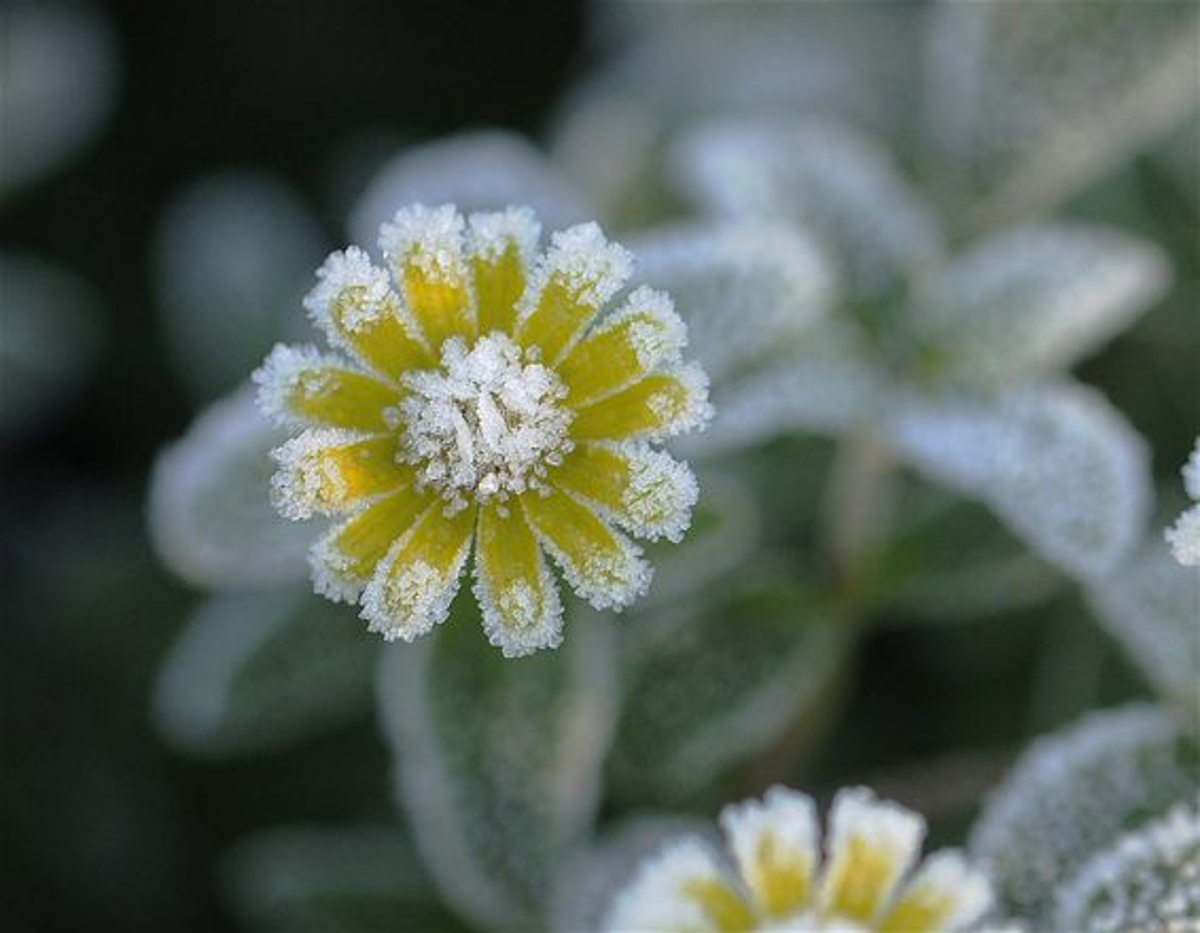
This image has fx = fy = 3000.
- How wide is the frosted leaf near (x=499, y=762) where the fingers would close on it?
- I'd say 0.013m.
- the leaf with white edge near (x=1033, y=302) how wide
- Close to 0.010m.
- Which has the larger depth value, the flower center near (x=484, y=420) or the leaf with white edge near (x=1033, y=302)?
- I think the leaf with white edge.
